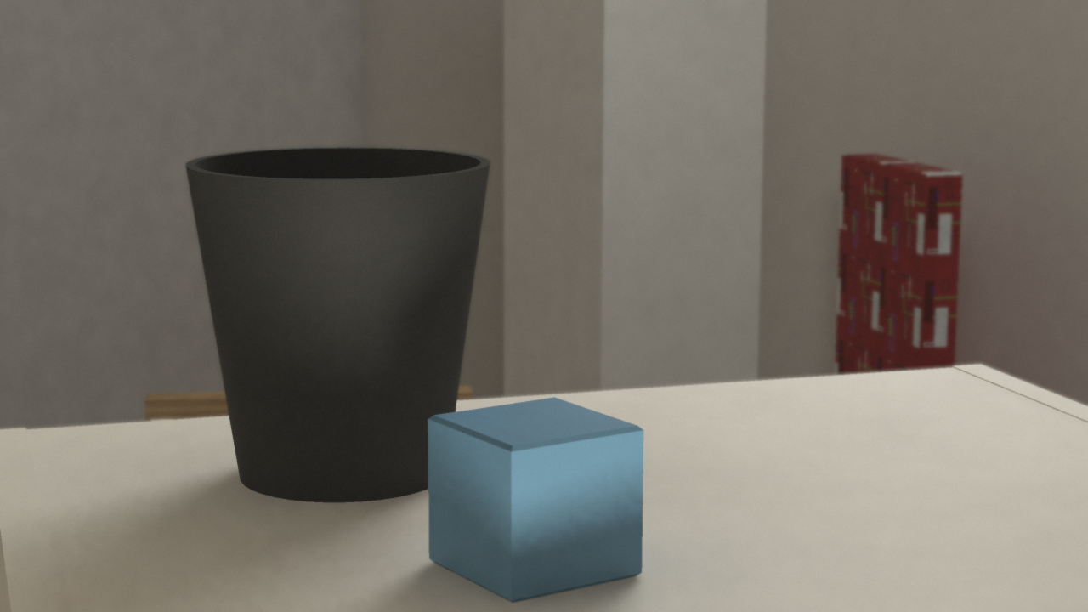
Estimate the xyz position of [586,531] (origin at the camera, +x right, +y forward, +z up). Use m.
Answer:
(0.011, 0.497, -0.057)

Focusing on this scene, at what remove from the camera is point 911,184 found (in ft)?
11.26

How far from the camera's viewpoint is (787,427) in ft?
2.19

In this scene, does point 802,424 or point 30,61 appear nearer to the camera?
point 802,424

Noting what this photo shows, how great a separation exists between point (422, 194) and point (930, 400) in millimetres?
242

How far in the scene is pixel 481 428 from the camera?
0.50 metres

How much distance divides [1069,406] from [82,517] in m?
0.35

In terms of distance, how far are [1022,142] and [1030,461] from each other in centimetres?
317.3

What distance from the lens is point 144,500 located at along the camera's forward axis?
1.896 ft

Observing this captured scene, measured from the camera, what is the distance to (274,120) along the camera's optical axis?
447.2 cm

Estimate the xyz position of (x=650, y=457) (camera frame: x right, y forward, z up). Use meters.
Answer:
(0.034, 0.628, -0.049)

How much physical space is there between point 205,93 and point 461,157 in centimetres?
377.3

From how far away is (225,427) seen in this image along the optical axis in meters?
0.67

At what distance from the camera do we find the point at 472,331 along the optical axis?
458.6 centimetres

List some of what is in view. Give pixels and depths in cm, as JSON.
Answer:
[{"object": "cup", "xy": [338, 308], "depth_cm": 55.7}]

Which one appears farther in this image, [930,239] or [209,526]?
[930,239]

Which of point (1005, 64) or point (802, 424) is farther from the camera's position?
point (1005, 64)

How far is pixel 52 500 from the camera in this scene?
1.895 ft
